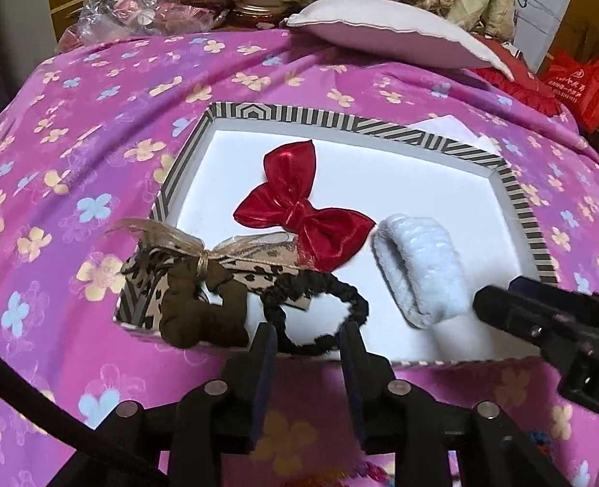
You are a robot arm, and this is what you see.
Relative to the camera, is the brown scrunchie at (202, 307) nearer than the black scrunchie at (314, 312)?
yes
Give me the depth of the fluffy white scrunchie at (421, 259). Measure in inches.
7.3 in
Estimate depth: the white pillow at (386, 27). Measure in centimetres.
35.6 cm
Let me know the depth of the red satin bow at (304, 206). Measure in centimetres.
22.0 cm
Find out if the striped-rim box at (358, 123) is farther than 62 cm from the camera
no
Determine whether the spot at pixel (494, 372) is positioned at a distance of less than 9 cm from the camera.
no
